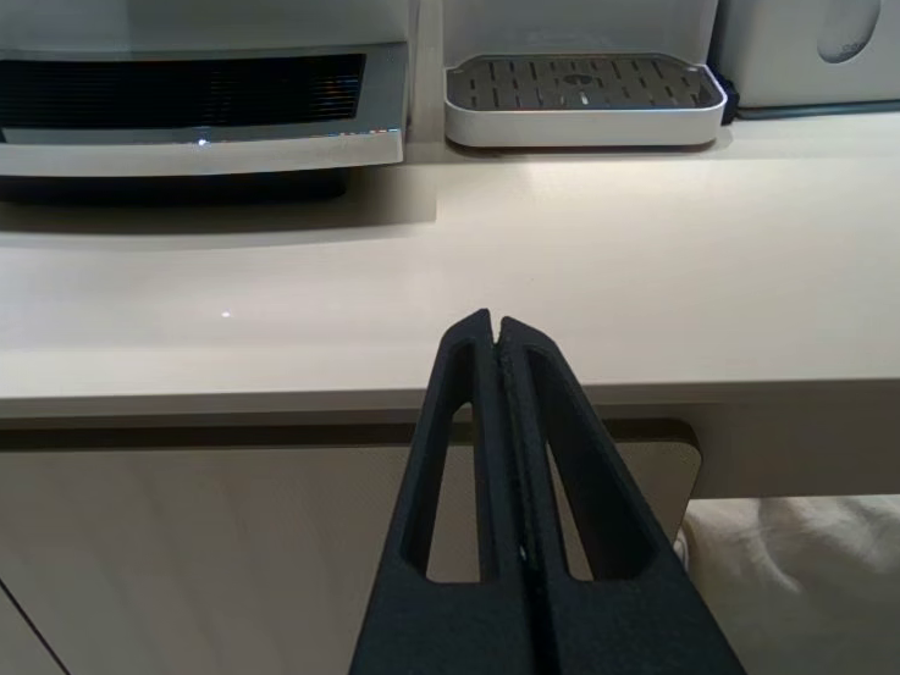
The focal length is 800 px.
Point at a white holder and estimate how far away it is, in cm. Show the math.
Location: (575, 1)
Edges: (445, 37), (710, 37)
Apparent size = 710 − 445 = 265 px
Real size ≈ 18.8 cm
Depth = focal length × real size / apparent size = 800 × 18.8 / 265 = 56.8 cm
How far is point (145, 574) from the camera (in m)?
0.474
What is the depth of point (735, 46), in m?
0.556
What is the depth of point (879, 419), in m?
0.396
